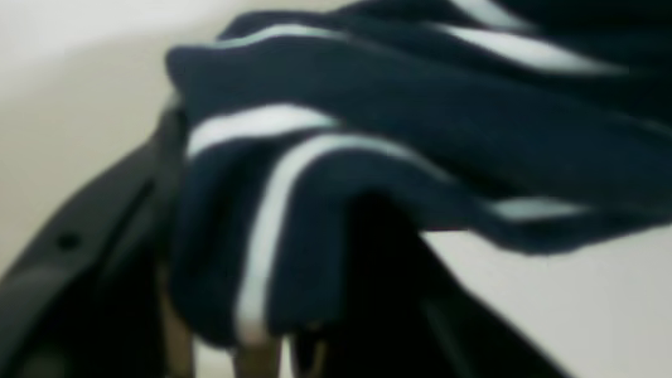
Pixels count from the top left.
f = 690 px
In terms of distance from the camera, by what margin does the surface at (52, 204) exceed the surface at (469, 377)? Use a full sentence.

The camera's distance to the surface at (52, 204) is greater than its distance to the surface at (469, 377) by 205 mm.

From the surface at (34, 200), how far is the surface at (90, 120)? Use a full sentence.

The estimated distance from the surface at (90, 120) to the surface at (34, 200) is 60 mm.

Depth estimate for the surface at (9, 14), please. Use a full sentence.

The distance between the lens and the surface at (9, 14) is 235 mm.

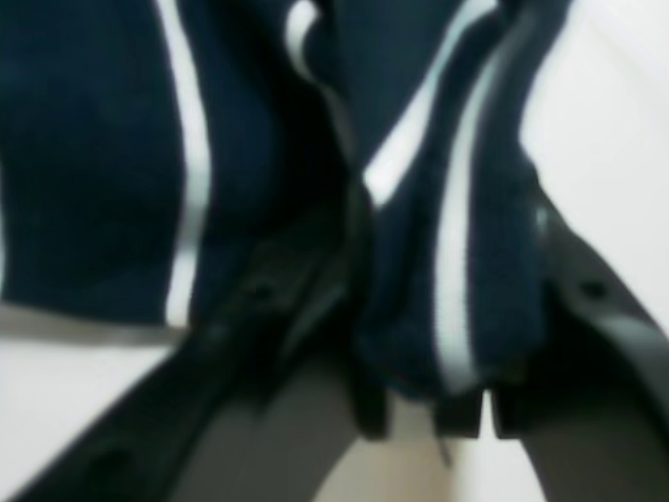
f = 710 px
In terms of distance from the camera, by what margin does the surface at (68, 378) exceed the surface at (620, 426)? Use a full sentence.

The camera's distance to the surface at (68, 378) is greater than its distance to the surface at (620, 426) by 56 mm.

From the surface at (620, 426), how far is the surface at (135, 292)? Use a full sentence.

The estimated distance from the surface at (135, 292) to the surface at (620, 426) is 77 mm.

Depth estimate for the surface at (204, 127), please. Use a full sentence.

The distance between the lens and the surface at (204, 127) is 110 mm.

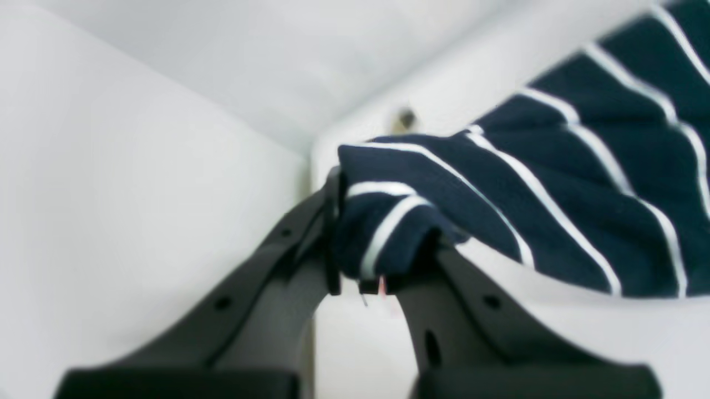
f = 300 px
From the surface at (175, 53), how far is the surface at (199, 34)? Use a full sentence.

The estimated distance from the surface at (199, 34) to the surface at (175, 53) is 70 mm.

Depth estimate for the surface at (34, 65), please. Use a full sentence.

The distance between the lens and the surface at (34, 65) is 464 mm.

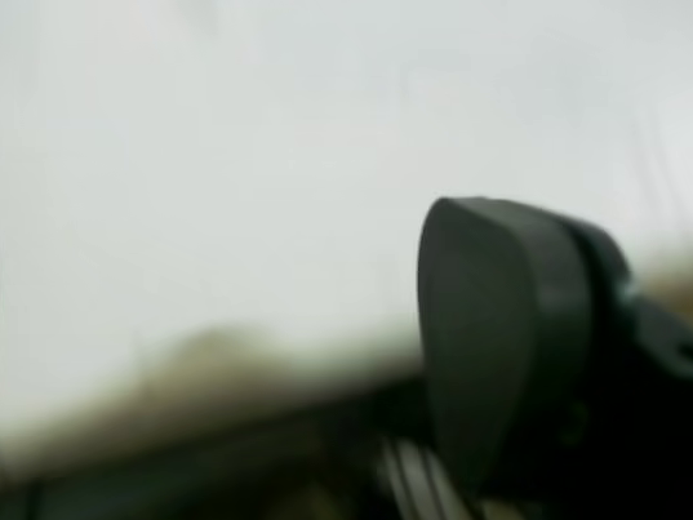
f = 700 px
From the surface at (142, 222), how far is the surface at (231, 39)? Use a full sentence.

The estimated distance from the surface at (231, 39) to the surface at (142, 222) is 47 mm.

Depth estimate for the surface at (534, 39), please. Use a full sentence.

The distance between the lens and the surface at (534, 39) is 170 mm.

